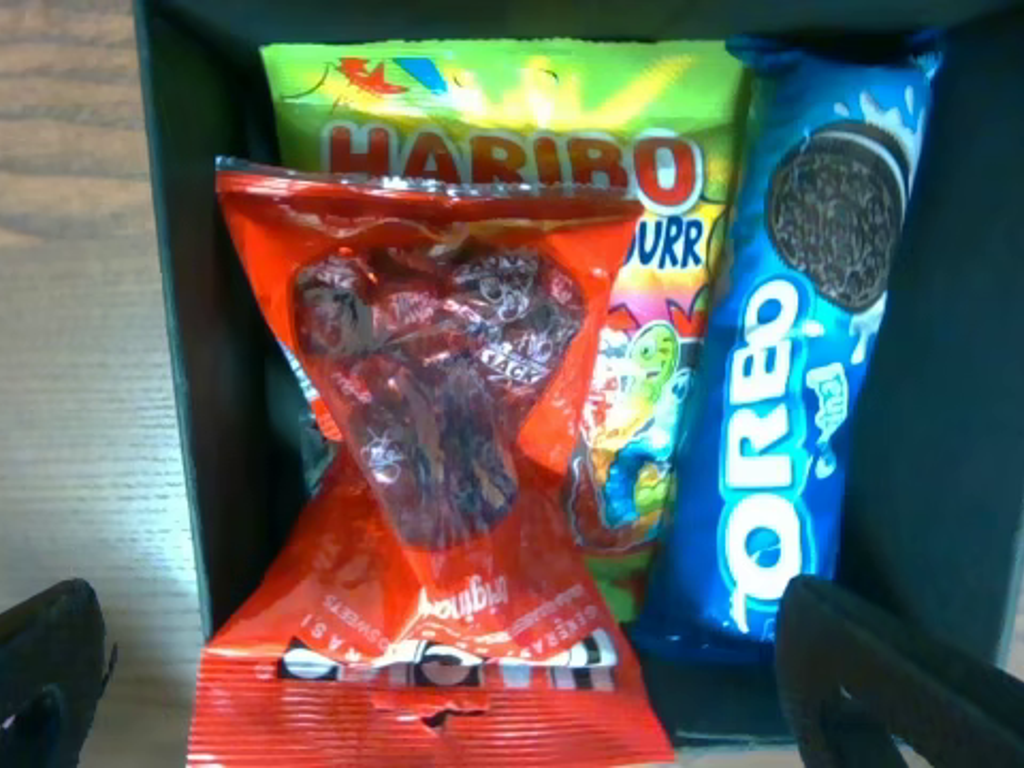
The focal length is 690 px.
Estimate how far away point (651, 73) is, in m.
0.192
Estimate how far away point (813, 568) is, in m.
0.196
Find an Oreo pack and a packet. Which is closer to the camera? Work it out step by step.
Oreo pack: at (841, 114), depth ≈ 17.1 cm
Packet: at (457, 109), depth ≈ 19.2 cm
Depths: 17.1 < 19.2
Answer: Oreo pack
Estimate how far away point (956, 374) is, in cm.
17.2
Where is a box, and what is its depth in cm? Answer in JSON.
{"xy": [958, 397], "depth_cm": 17.1}
